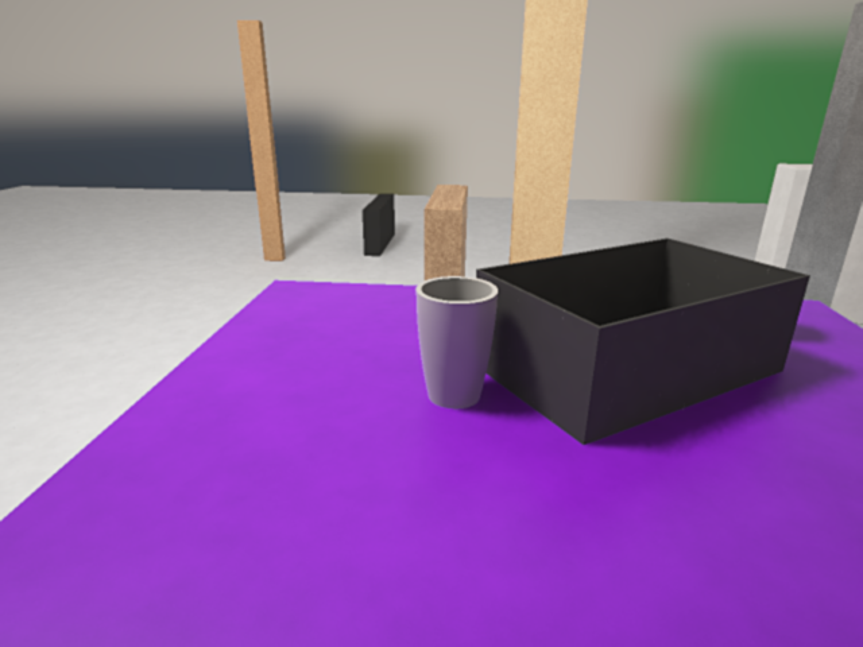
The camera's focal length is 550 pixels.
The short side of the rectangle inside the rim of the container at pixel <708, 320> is 13.7 centimetres.
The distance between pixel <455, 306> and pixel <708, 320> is 18.7 centimetres.
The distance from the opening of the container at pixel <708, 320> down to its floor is 8.6 centimetres.
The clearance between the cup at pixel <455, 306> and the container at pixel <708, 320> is 1.3 centimetres.
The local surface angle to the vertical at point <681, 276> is 0 degrees.
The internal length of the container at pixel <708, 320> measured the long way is 22.9 centimetres.
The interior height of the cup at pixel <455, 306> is 8.3 centimetres.
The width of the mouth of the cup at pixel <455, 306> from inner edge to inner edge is 5.3 centimetres.
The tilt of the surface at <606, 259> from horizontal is 90 degrees.
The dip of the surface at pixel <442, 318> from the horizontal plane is 88 degrees.
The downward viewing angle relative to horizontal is 23 degrees.
